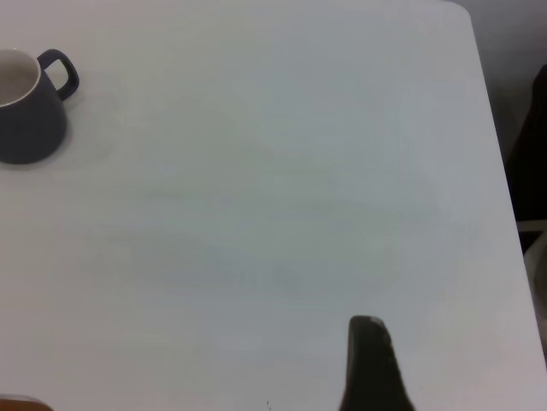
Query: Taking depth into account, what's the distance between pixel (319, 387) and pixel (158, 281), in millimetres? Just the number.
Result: 172
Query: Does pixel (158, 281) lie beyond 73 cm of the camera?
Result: No.
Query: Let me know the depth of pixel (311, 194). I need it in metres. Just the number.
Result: 0.536
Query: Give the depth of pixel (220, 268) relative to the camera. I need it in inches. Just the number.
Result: 19.3
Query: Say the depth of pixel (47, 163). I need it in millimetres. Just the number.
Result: 541
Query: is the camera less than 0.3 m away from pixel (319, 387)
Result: No.
